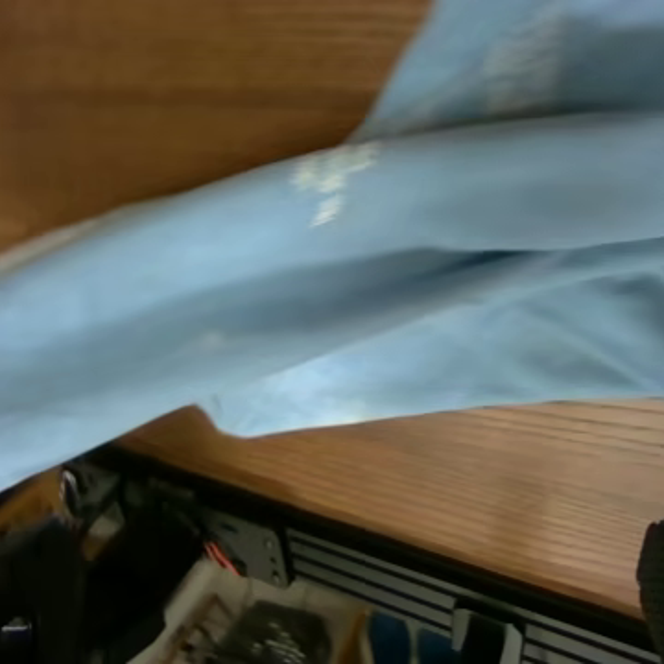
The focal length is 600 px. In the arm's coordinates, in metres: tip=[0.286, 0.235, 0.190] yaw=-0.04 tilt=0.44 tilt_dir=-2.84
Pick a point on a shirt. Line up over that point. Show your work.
Shirt: at (515, 240)
Spot straight below the gripper: (550, 190)
Error right in the picture ~ -0.010 m
Error up in the picture ~ -0.022 m
Picture right, in the arm's axes = (cos(yaw), sin(yaw)) = (cos(-0.04), sin(-0.04)) = (0.999, -0.040)
Picture up, in the arm's axes = (-sin(yaw), cos(yaw)) = (0.040, 0.999)
Move = error right * picture right + error up * picture up = -0.010 * (0.999, -0.040) + (-0.022) * (0.040, 0.999) = (-0.011, -0.022) m
Target = tip + move = (0.286, 0.235) + (-0.011, -0.022) = (0.275, 0.213) m
Distance to move = sqrt((-0.011)**2 + (-0.022)**2) = 0.025 m
Lined up already (within 0.02 m)? 0.025 >= 0.02, so no
